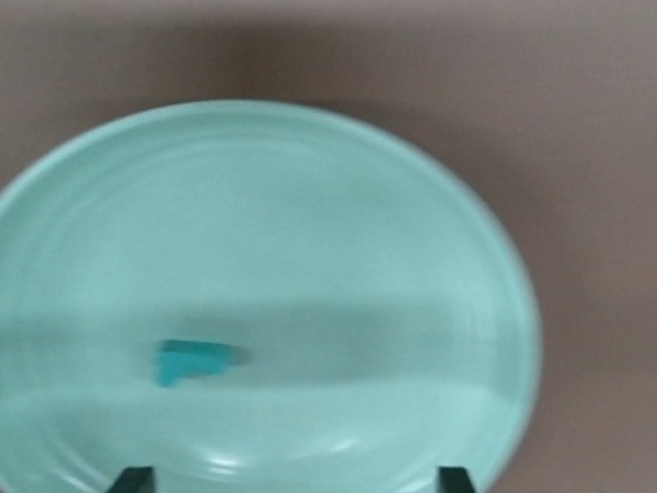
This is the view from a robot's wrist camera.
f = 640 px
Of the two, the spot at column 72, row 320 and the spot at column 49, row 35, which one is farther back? the spot at column 72, row 320
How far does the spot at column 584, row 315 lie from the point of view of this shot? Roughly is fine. 10 in
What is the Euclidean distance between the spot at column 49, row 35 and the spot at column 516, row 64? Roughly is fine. 6 in
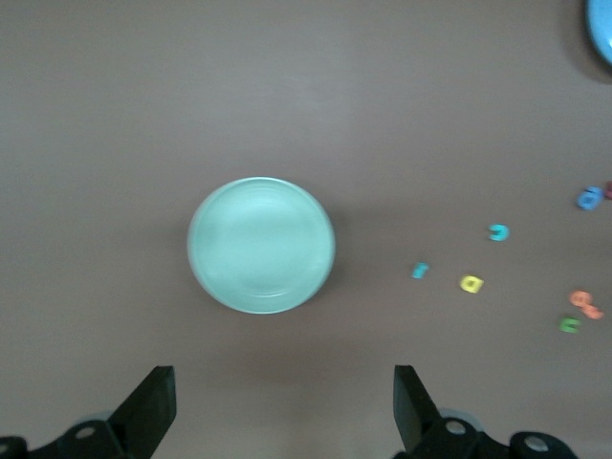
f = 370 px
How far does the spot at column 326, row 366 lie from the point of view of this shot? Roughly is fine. 23 in
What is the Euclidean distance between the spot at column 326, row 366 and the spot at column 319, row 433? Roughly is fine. 5 in
